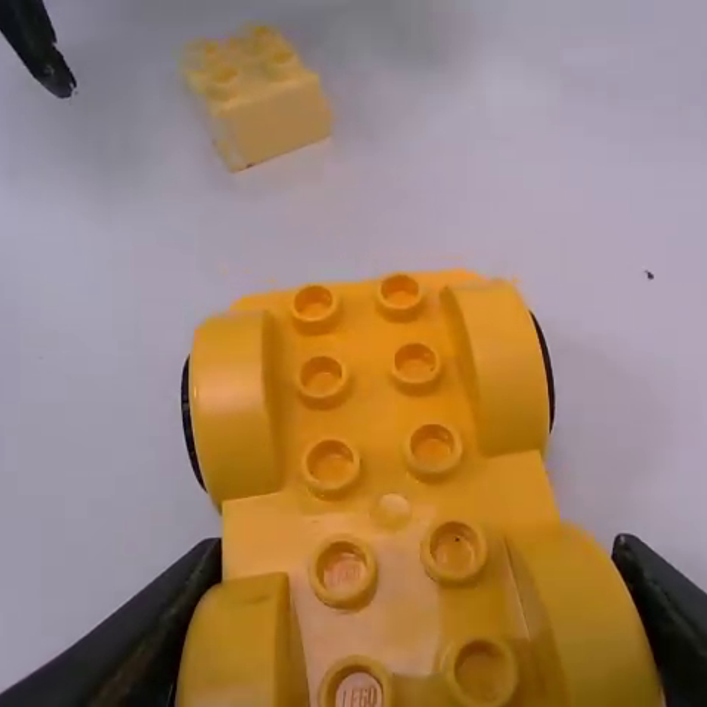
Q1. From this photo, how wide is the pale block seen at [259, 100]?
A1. Approx. 3.2 cm

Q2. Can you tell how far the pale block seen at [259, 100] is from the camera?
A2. Approx. 15.8 cm

